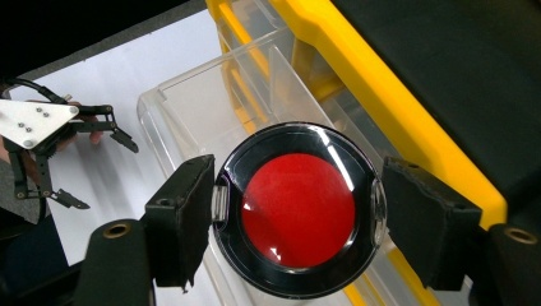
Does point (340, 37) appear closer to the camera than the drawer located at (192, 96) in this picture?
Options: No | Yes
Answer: Yes
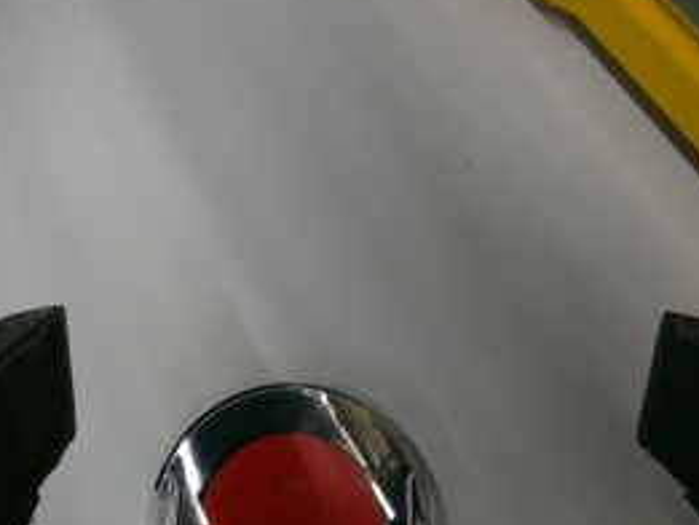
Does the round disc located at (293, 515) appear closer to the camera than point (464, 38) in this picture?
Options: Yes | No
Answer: Yes
